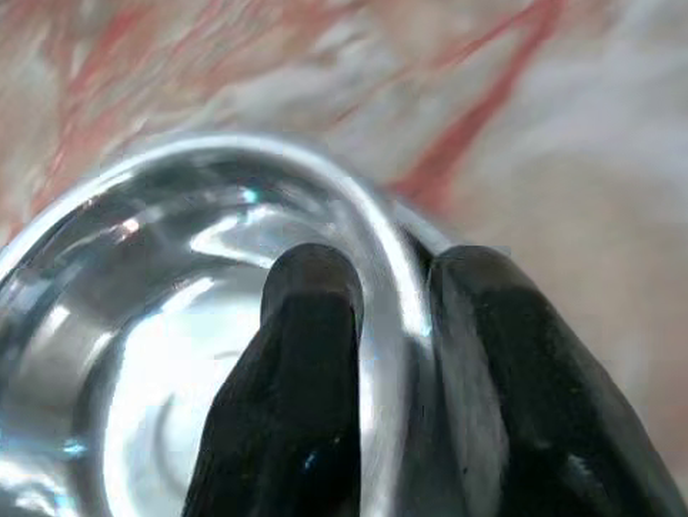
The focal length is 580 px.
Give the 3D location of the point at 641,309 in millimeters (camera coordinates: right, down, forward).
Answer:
(77, 13, 149)

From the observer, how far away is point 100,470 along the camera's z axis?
0.162 m

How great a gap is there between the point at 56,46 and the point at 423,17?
0.238m

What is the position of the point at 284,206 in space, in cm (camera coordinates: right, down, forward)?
(-1.7, -1.5, 16.1)

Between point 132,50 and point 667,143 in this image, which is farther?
point 132,50

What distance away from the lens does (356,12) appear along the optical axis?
0.252 metres

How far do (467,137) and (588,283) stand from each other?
0.067m

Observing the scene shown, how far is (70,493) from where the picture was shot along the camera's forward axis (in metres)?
0.154

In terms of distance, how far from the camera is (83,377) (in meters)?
0.170

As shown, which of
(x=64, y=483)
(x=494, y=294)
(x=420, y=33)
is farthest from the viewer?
(x=420, y=33)

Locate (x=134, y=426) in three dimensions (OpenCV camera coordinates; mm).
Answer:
(-63, 51, 167)

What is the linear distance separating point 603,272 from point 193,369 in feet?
0.397

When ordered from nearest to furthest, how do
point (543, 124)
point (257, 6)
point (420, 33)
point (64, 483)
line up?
point (64, 483)
point (543, 124)
point (420, 33)
point (257, 6)

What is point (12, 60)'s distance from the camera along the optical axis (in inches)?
14.16

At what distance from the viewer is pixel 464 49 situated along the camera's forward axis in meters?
0.217

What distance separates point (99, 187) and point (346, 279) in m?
0.108

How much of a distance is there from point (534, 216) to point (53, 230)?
14.4 centimetres

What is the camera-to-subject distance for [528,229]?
0.564 ft

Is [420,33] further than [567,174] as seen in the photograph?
Yes

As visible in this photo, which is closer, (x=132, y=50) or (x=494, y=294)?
(x=494, y=294)

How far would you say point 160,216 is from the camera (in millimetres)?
170

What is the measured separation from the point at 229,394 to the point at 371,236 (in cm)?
6.3

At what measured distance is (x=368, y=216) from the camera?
0.414ft
